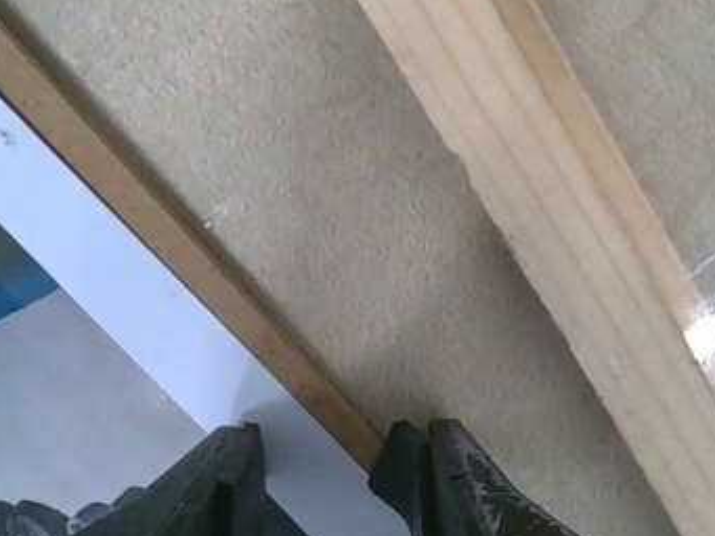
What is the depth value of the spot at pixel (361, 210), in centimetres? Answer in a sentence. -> From the viewpoint of this photo, the spot at pixel (361, 210) is 14.2 centimetres away.
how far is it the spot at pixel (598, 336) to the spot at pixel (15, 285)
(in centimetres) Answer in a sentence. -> The distance separating the spot at pixel (598, 336) and the spot at pixel (15, 285) is roughly 9.5 centimetres.
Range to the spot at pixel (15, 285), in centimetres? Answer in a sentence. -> Along the camera's viewing axis, the spot at pixel (15, 285) is 15.2 centimetres out.
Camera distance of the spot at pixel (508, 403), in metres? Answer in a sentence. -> Along the camera's viewing axis, the spot at pixel (508, 403) is 0.147 metres out.
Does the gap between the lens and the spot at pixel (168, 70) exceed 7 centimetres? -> yep
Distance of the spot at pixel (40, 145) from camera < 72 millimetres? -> nope
